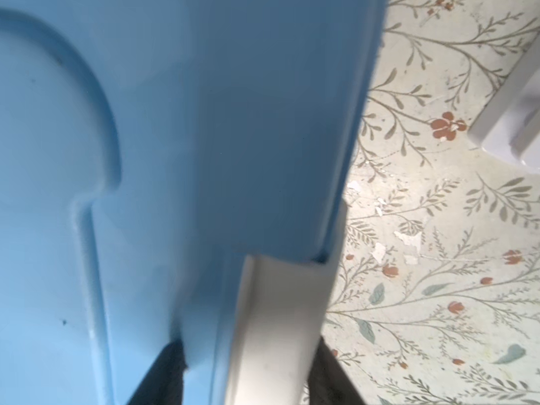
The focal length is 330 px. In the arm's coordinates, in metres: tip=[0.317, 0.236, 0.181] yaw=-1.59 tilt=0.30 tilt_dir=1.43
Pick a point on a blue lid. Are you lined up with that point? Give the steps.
Blue lid: at (79, 64)
Spot straight below the gripper: (242, 360)
Error right in the image ≈ -0.024 m
Error up in the image ≈ 0.077 m
Image right, in the arm's axes = (cos(yaw), sin(yaw)) = (cos(-1.59), sin(-1.59)) = (-0.019, -1.000)
Image up, in the arm's axes = (-sin(yaw), cos(yaw)) = (1.000, -0.019)
Move = error right × image right + error up × image up = -0.024 × (-0.019, -1.000) + 0.077 × (1.000, -0.019) = (0.077, 0.023) m
New position = tip + move = (0.317, 0.236) + (0.077, 0.023) = (0.394, 0.259) m
Length of the move = √(0.077² + 0.023²) = 0.080 m
Lined up (within 0.02 m)? 0.080 ≥ 0.02, so no
